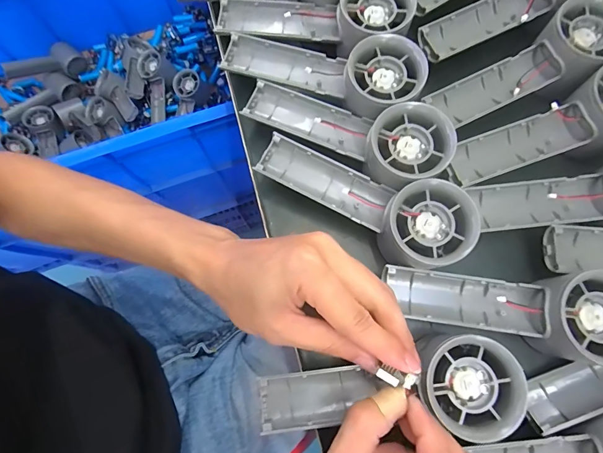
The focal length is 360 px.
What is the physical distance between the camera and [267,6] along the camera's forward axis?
0.31 m

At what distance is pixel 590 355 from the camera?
0.22m

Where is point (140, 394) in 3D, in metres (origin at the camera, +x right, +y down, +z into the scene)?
(-0.151, 0.157, 0.339)

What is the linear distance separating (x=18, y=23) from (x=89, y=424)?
0.78 m

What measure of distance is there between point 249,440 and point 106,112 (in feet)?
2.17

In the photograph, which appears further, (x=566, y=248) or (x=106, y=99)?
(x=106, y=99)

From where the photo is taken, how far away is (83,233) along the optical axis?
0.28m

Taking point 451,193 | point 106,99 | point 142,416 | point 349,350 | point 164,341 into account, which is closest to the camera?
point 349,350

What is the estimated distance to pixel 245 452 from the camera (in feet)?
1.20

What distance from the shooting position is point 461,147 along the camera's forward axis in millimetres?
277

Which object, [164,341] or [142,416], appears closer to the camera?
[142,416]

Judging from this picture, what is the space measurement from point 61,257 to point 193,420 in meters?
0.50

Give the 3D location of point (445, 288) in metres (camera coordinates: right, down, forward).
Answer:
(0.102, 0.044, 0.256)

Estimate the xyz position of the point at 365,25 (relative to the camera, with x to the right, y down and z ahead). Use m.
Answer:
(0.050, -0.155, 0.280)

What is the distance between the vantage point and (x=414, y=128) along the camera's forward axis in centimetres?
25.9

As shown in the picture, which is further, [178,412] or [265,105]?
[178,412]

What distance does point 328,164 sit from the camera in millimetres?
279

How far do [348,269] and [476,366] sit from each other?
103 millimetres

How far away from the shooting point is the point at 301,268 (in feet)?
0.64

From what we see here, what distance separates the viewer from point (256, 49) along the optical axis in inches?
11.84

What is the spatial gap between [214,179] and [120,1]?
1.503 feet

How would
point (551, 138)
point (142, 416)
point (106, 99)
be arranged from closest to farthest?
1. point (551, 138)
2. point (142, 416)
3. point (106, 99)

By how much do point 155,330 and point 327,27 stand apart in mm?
357
